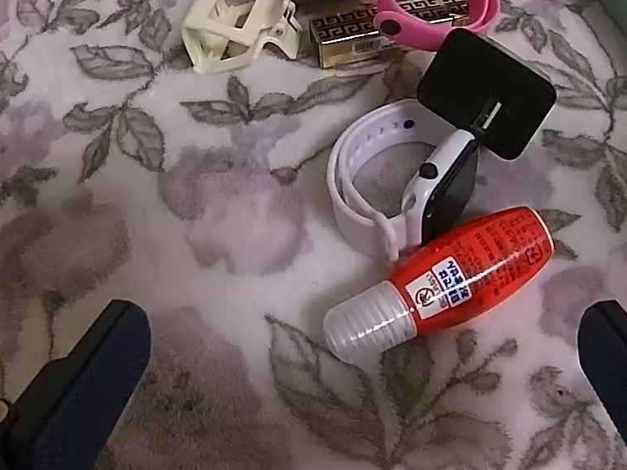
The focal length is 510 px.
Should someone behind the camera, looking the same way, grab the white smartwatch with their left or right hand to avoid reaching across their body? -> Right
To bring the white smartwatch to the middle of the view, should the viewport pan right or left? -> Right
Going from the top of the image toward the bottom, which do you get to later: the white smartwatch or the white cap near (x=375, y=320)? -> The white cap
